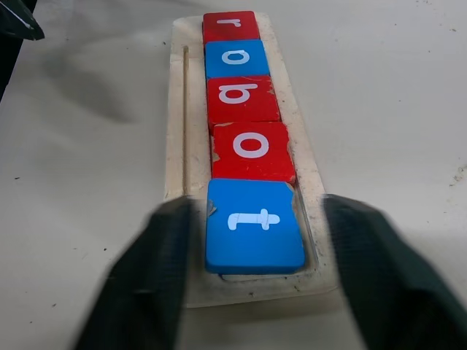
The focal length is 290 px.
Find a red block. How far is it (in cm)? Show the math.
Position in the image: (250, 149)
Edge pixels: (213, 149), (288, 152)
Size in the image = √((288 − 213)² + (152 − 149)²) = 75 px
Actual size ≈ 2.9 cm
Depth = focal length × actual size ÷ size in the image = 290 × 2.9 ÷ 75 = 11.2 cm
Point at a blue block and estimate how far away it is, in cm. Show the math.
Position in the image: (258, 242)
Edge pixels: (206, 226), (298, 226)
Size in the image = 298 − 206 = 92 px
Actual size ≈ 2.9 cm
Depth = focal length × actual size ÷ size in the image = 290 × 2.9 ÷ 92 = 9.1 cm
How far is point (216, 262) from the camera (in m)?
0.09
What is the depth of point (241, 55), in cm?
14.8
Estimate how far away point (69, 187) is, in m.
0.12
